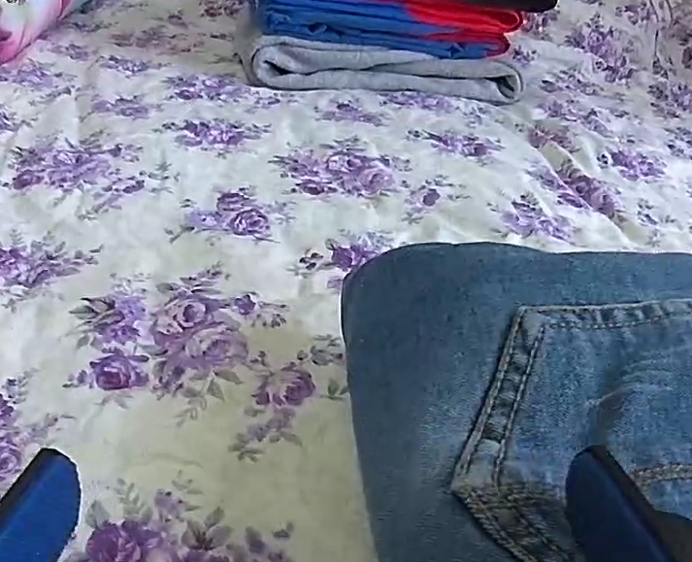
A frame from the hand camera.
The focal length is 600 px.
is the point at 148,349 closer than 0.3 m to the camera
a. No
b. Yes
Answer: b.
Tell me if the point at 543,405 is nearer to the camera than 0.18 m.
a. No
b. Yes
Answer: b.
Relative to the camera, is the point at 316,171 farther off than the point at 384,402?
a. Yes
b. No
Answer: a.
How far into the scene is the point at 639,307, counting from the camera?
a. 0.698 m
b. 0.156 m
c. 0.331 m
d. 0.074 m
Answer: b.
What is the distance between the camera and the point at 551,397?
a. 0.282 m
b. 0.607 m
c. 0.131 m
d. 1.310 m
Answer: c.
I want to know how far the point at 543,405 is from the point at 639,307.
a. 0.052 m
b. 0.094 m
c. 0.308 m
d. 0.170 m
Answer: a.
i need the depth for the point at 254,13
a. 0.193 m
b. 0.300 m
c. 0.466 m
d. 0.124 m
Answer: c.
